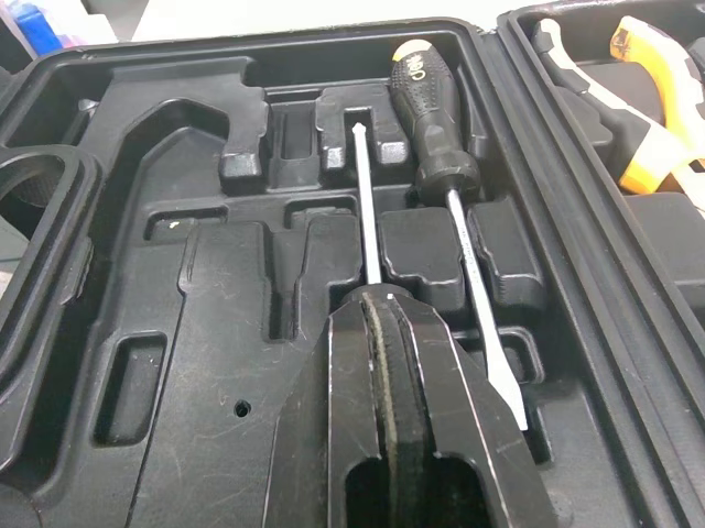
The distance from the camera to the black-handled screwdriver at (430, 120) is 152 mm.
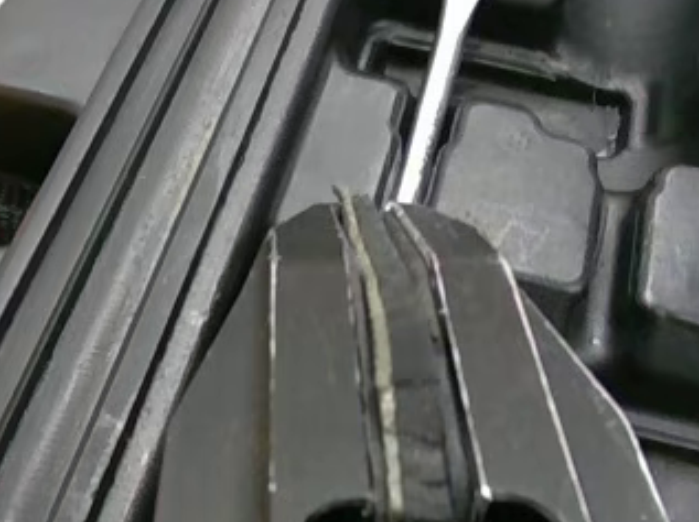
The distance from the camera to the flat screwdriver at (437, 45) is 127 mm.
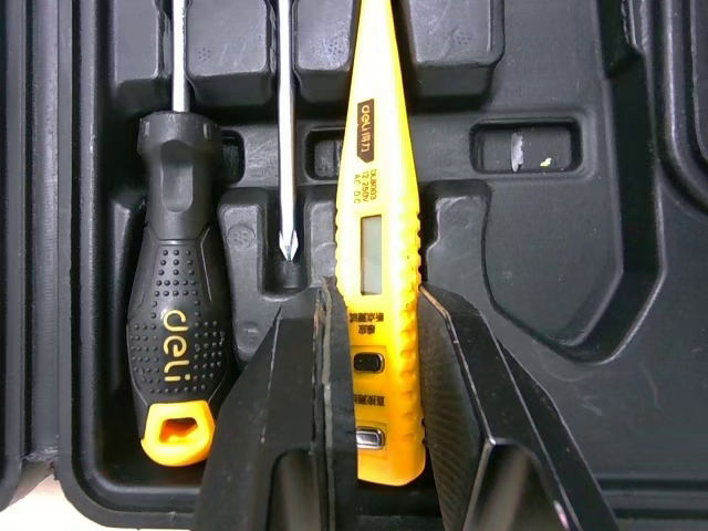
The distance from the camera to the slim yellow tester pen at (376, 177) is 95 mm.
